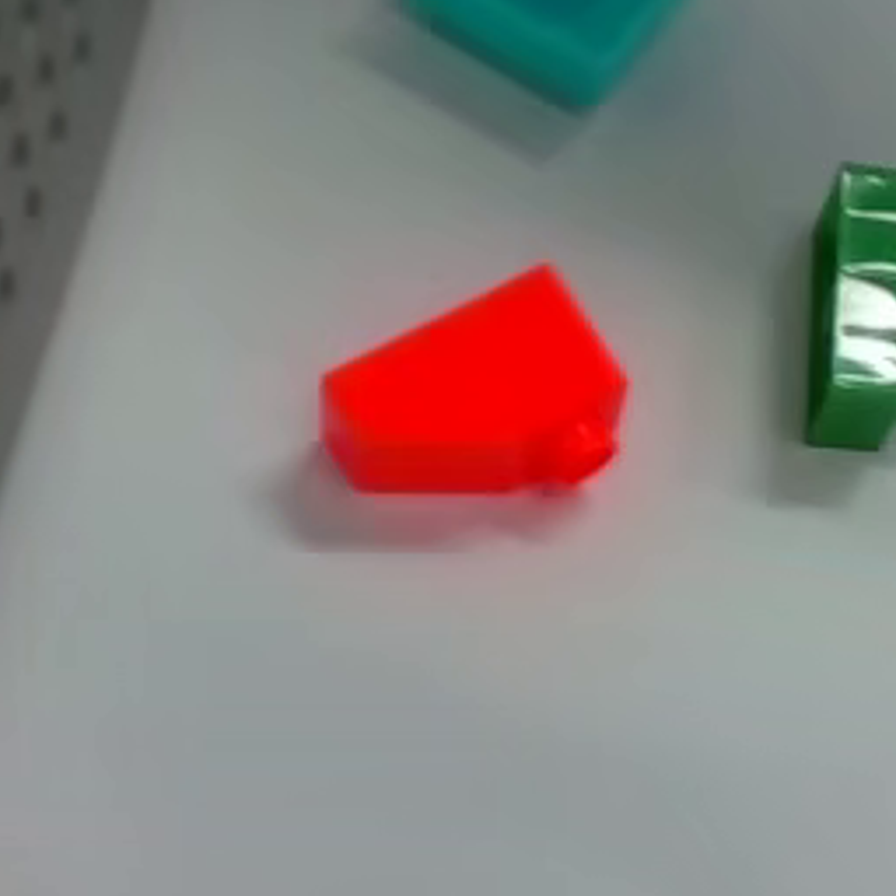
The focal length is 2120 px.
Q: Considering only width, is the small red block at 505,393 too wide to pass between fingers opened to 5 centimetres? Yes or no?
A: no
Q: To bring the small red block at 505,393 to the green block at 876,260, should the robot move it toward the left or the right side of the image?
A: right
